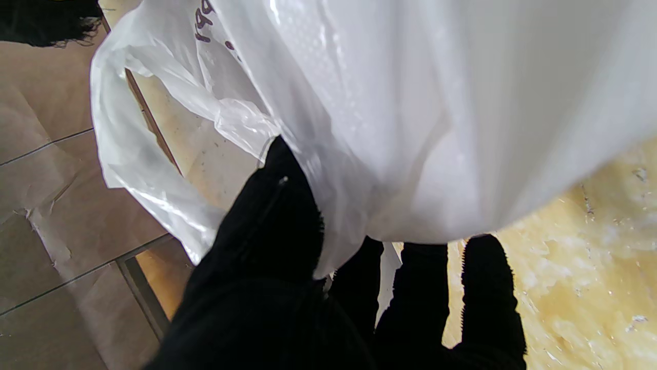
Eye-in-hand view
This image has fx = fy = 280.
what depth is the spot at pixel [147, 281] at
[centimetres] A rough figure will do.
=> I'd say 48 cm.
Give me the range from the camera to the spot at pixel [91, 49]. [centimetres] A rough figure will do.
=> 52 cm, roughly.
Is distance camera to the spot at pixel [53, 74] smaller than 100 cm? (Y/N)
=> Y.
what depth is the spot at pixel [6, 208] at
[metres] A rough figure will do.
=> Its depth is about 0.44 m.
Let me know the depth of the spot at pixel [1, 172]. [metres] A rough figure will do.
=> That's 0.45 m.
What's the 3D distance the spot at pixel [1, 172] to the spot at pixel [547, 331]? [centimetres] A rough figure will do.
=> I'd say 78 cm.
